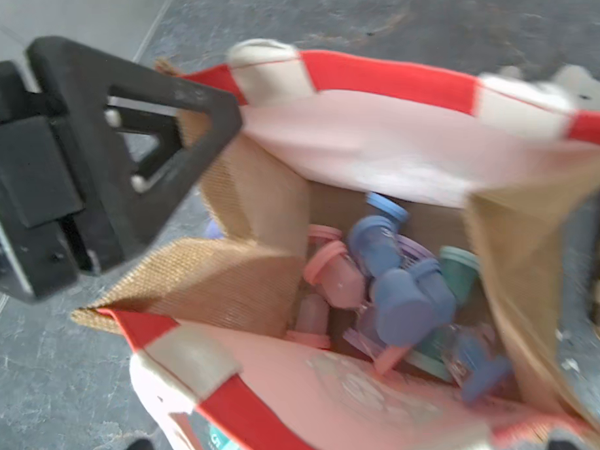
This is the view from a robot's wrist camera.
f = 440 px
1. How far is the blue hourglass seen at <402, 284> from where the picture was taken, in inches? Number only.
12.4
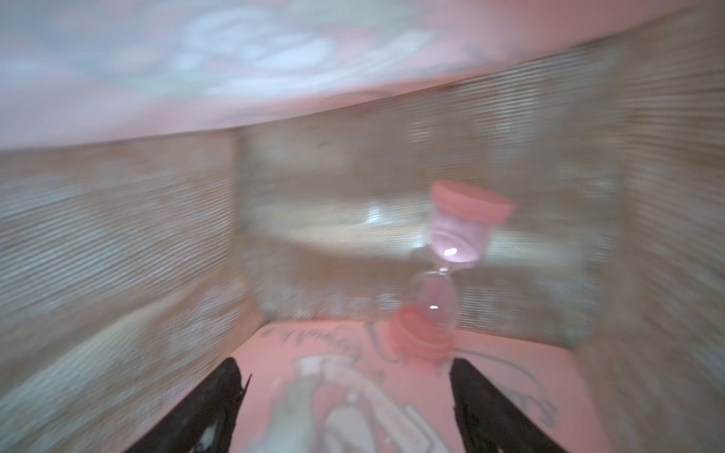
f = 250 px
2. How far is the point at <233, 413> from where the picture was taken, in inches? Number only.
3.6
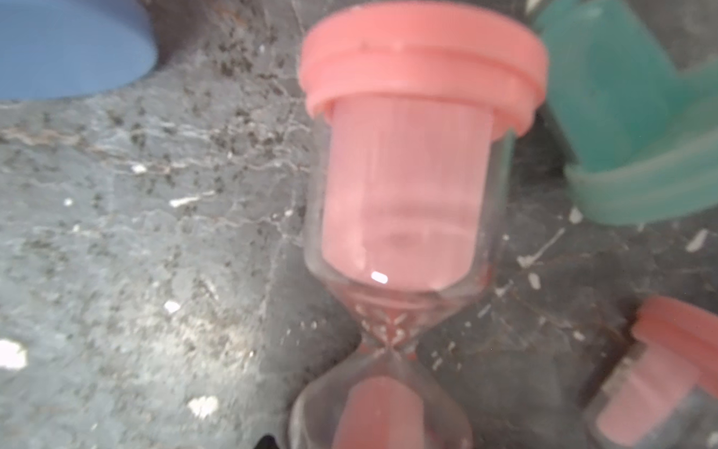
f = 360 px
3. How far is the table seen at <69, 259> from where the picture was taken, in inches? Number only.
3.7
